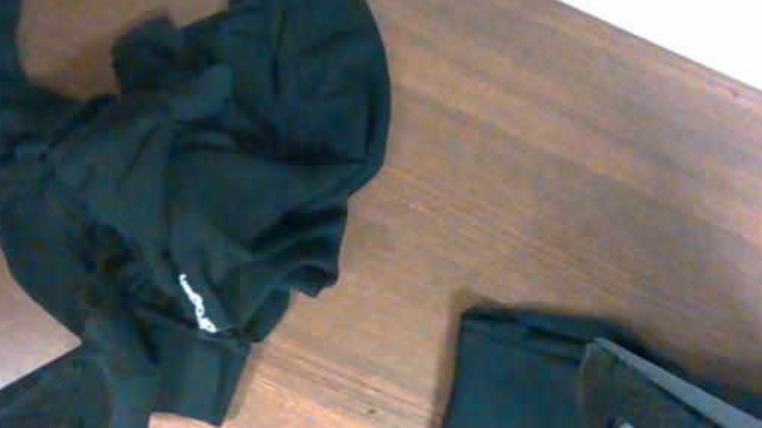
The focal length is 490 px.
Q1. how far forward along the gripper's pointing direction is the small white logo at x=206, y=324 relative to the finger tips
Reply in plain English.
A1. 0.194 m.

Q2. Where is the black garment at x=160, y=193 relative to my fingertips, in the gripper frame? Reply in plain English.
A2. In gripper coordinates, the offset from the fingertips to the black garment at x=160, y=193 is 0.122 m to the left, 0.063 m down and 0.210 m forward.

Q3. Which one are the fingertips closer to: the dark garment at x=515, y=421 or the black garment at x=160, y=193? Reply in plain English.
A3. The black garment.

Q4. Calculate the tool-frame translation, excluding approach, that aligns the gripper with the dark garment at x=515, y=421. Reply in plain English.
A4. The alignment correction needed for the dark garment at x=515, y=421 in the gripper frame is 0.135 m to the right and 0.263 m down.

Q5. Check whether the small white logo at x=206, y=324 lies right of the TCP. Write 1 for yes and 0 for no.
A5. 0

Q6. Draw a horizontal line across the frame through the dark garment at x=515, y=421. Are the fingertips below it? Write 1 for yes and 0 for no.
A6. 0.

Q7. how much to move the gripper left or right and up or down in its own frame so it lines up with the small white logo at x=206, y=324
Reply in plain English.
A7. It's 0.100 m to the left and 0.158 m down.

